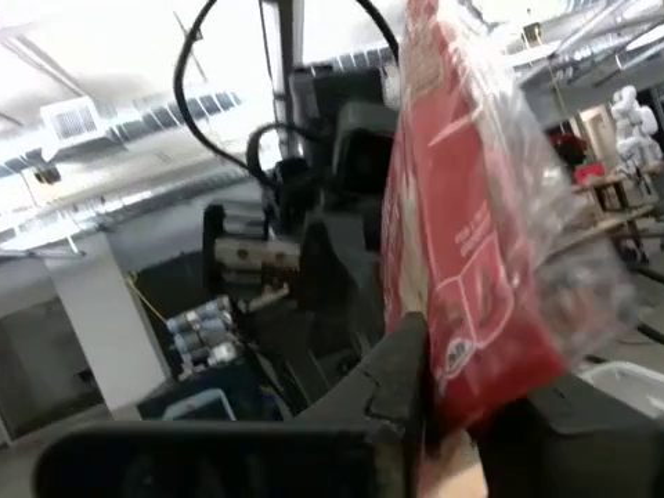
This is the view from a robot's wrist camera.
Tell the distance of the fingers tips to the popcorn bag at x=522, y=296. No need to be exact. 5cm, roughly.
